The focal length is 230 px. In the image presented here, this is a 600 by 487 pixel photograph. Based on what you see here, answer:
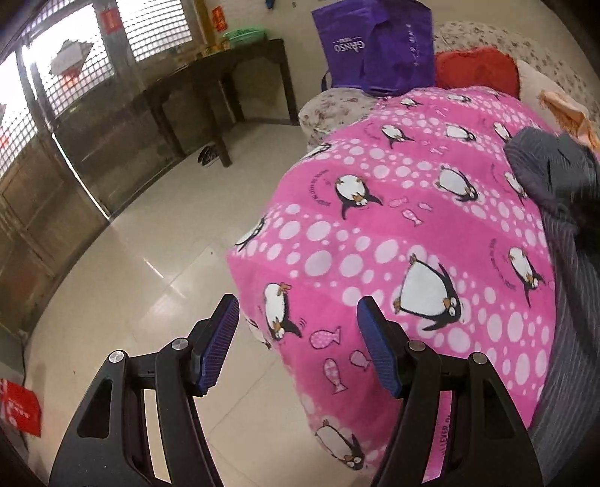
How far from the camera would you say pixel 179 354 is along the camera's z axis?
0.067 m

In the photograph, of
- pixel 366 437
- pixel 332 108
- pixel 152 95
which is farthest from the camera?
pixel 152 95

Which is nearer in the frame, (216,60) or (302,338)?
(302,338)

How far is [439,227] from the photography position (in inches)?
6.74

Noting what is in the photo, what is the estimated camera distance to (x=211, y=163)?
69.09 inches

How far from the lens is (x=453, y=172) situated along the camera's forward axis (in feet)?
0.691

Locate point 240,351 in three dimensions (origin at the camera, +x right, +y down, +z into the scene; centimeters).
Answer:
(-20.8, 38.7, 75.9)

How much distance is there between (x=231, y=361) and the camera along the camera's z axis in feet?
2.422

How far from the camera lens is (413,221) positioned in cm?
17.9

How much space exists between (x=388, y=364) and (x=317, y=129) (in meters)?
0.651

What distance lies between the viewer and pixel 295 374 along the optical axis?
152 mm

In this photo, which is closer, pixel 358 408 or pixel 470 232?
pixel 358 408

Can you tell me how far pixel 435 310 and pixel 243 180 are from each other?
150.2 centimetres

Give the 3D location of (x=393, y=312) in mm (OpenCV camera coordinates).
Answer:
(62, 43, 135)

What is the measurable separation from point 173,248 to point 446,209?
4.369ft

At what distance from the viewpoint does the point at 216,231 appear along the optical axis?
3.977 ft

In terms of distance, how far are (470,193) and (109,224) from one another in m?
2.385

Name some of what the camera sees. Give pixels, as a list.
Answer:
- red cushion (476, 71)
- orange cloth (566, 112)
- red bag (19, 408)
- purple shopping bag (375, 41)
- dark wooden table (225, 75)
